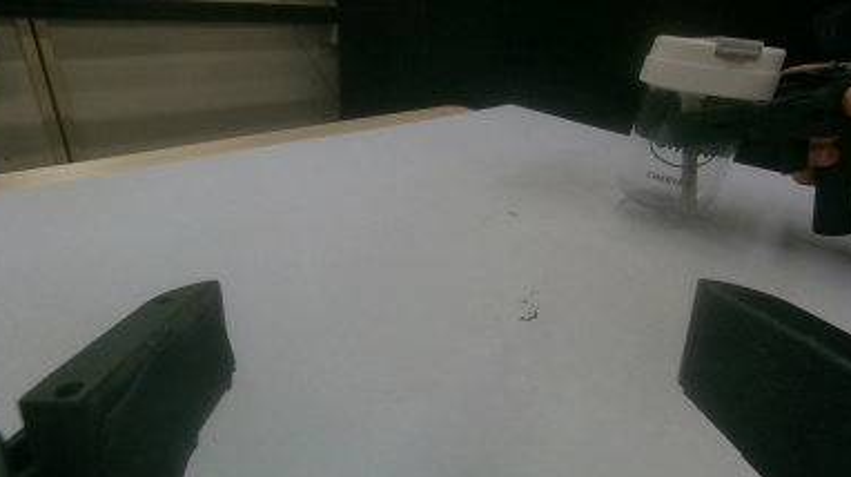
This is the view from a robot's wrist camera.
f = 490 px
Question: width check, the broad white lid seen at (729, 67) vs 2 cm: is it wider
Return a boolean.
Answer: true

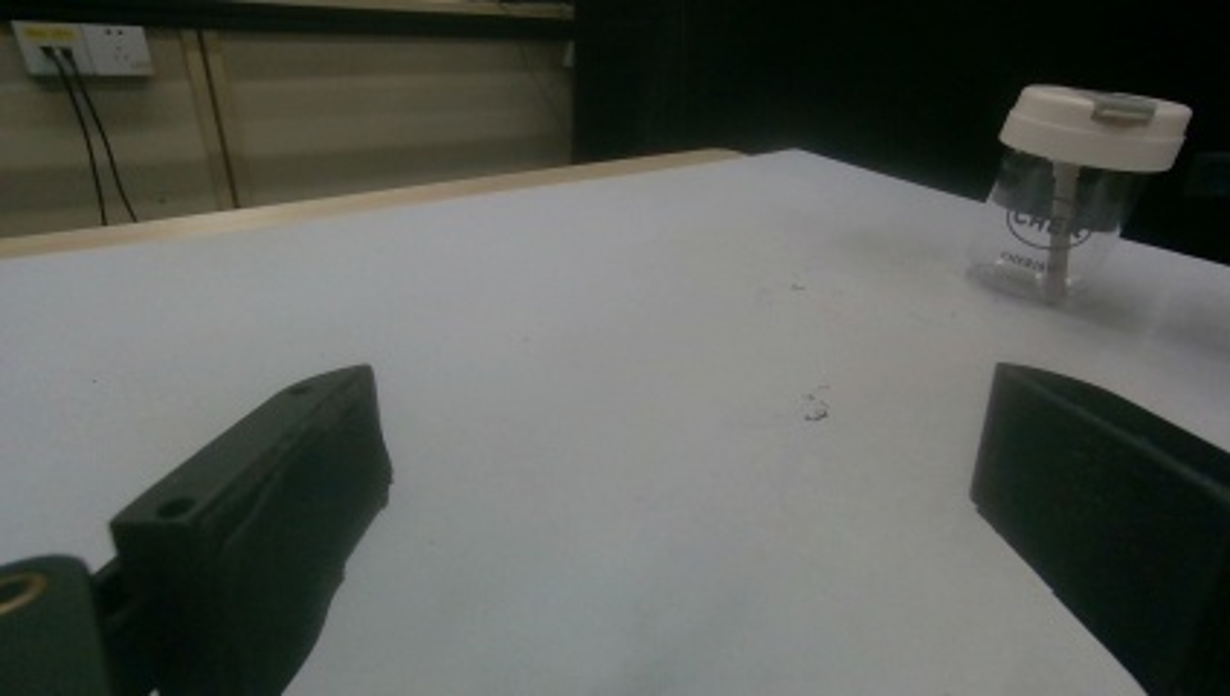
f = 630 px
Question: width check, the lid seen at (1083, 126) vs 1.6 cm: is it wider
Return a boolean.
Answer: true

